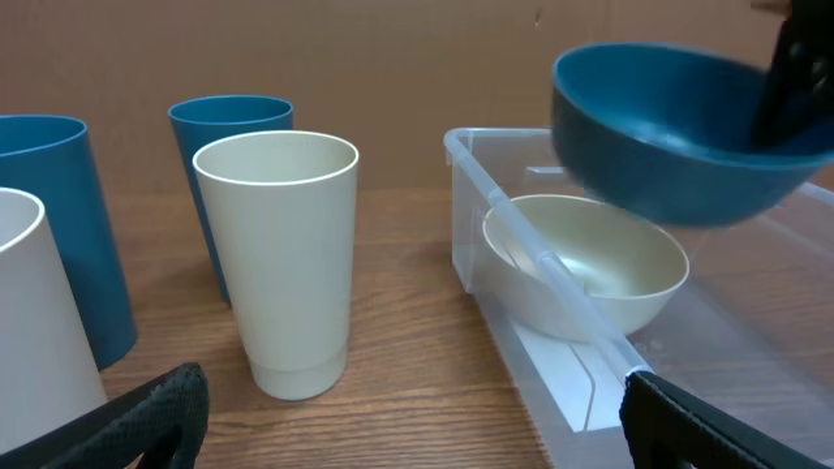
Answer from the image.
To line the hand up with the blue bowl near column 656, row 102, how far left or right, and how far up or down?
right by 19.3 cm, then up by 2.0 cm

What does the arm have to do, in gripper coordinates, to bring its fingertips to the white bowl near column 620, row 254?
right by 19.4 cm, then down by 12.2 cm, then forward by 28.5 cm

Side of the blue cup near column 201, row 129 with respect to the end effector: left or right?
left

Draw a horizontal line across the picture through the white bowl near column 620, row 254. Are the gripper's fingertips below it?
yes

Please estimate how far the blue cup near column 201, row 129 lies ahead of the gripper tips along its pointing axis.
21.9 cm

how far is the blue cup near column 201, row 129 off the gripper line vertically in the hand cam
up by 1.1 cm

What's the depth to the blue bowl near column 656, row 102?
34.1 cm

